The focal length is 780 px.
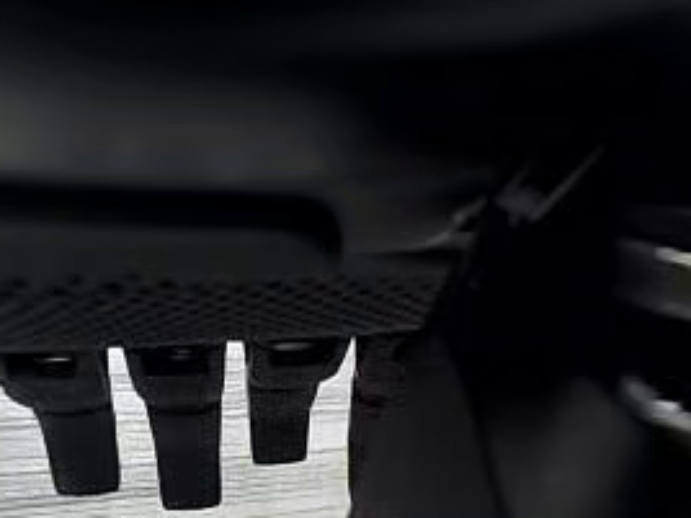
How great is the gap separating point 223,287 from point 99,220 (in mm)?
16

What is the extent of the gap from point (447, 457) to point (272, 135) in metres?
0.034

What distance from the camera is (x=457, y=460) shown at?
7.2 centimetres

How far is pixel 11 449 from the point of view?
1.860ft

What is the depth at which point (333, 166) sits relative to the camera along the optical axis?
6.8cm

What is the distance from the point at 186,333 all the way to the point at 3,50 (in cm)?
4.3

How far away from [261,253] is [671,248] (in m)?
0.036

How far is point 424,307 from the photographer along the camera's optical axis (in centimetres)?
8.8

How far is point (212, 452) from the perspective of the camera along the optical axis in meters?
0.164

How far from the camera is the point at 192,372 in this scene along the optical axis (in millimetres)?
145

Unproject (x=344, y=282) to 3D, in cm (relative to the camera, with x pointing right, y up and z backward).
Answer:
(0.0, -0.3, -8.2)

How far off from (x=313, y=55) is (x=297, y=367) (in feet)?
0.259

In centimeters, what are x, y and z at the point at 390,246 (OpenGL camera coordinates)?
(0.4, 0.1, -7.7)

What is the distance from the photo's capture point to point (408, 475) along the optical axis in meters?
0.077

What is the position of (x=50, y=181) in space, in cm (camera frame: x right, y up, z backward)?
(-2.4, 0.6, -6.5)

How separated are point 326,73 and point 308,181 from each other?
11 millimetres

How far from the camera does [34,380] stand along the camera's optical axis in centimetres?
11.0

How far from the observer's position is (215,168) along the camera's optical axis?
6.6 centimetres
